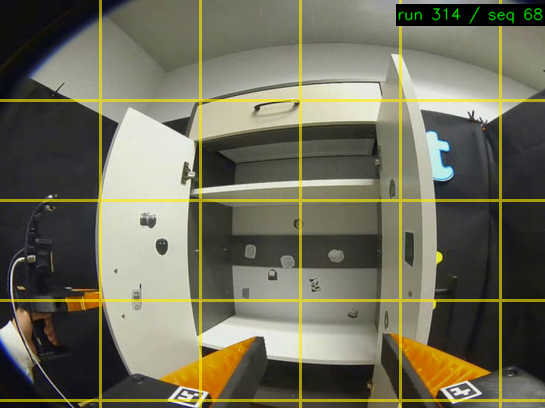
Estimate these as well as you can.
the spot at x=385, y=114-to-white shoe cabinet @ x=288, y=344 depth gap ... 14.2 cm
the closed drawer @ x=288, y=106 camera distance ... 48.8 cm
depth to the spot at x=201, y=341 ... 46.6 cm
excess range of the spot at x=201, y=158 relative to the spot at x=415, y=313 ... 42.6 cm
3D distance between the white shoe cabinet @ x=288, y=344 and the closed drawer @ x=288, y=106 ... 61.5 cm
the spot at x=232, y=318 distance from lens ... 65.1 cm
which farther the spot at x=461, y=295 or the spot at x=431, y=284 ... the spot at x=461, y=295
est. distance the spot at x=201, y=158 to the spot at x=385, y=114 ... 44.5 cm
